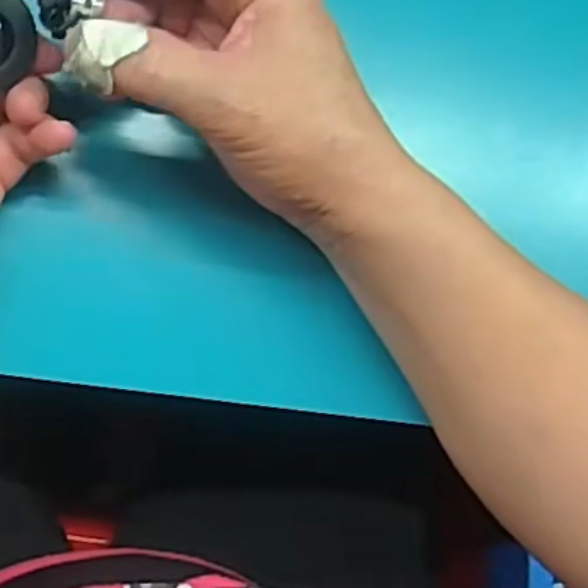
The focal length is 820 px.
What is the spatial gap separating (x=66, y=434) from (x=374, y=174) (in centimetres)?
33.6

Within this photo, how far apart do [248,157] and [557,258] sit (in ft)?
0.603

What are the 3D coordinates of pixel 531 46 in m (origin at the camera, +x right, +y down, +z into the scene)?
(0.105, -0.113, 0.387)

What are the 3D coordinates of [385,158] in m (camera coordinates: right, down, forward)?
(0.029, -0.046, 0.280)

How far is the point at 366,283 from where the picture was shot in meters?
0.309

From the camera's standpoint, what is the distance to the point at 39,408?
0.526 metres

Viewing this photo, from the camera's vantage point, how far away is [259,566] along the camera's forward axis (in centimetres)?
53.6

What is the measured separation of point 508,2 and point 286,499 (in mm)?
319

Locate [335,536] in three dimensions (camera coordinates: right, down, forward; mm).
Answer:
(22, 148, 530)

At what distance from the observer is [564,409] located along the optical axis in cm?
30.6

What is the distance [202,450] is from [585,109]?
0.307m

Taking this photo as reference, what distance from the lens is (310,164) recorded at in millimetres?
270

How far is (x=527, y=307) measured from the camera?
12.02 inches

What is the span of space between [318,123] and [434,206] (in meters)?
0.053

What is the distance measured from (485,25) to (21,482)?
1.250 feet

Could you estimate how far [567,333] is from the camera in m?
0.306

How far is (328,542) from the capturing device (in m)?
0.530

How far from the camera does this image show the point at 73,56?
25.4 cm
